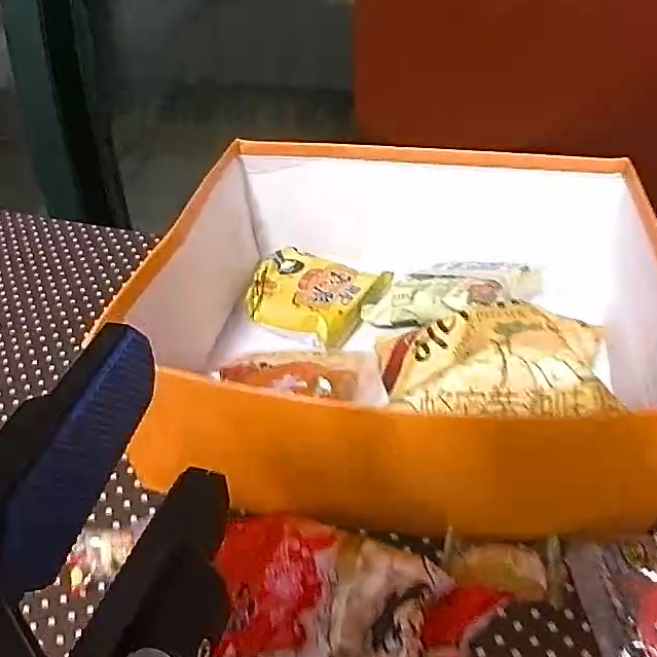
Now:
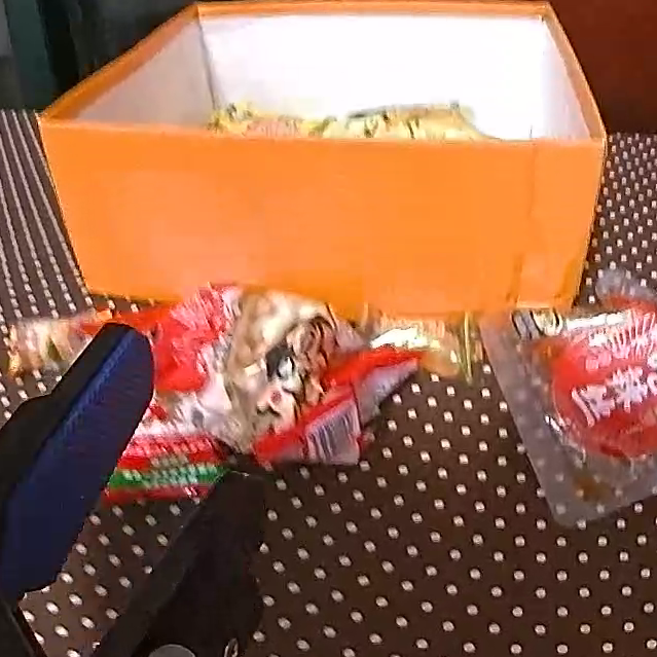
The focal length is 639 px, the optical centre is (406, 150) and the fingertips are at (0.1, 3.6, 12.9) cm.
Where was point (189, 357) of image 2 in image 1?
[286, 623]
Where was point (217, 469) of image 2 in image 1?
out of view
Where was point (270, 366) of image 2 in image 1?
[376, 638]
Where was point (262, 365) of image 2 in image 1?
[367, 636]
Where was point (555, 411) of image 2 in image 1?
[638, 636]
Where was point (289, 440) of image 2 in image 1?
out of view
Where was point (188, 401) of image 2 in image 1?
out of view
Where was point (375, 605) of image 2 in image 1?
out of view
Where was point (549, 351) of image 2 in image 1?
[636, 585]
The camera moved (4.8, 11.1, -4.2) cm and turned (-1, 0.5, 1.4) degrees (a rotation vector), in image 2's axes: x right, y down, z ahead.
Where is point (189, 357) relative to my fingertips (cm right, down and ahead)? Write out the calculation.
Same point in image 1: (286, 623)
Lens distortion: too large to triangulate
Depth ≈ 26.2 cm
Right of the camera ≈ -9.7 cm
Down from the camera ≈ 9.2 cm
From the fingertips = (right, down, depth) − fingertips = (-9.7, 9.2, 26.2) − (0.1, 3.6, 12.9) = (-9.8, 5.6, 13.3) cm
Between the fingers? no
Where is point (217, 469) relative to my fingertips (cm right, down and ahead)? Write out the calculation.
Same point in image 1: out of view, so can't triangulate
Depth ≈ 25.2 cm
Right of the camera ≈ -8.5 cm
Down from the camera ≈ 14.3 cm
From the fingertips = (right, down, depth) − fingertips = (-8.5, 14.3, 25.2) − (0.1, 3.6, 12.9) = (-8.6, 10.7, 12.3) cm
Between the fingers? no
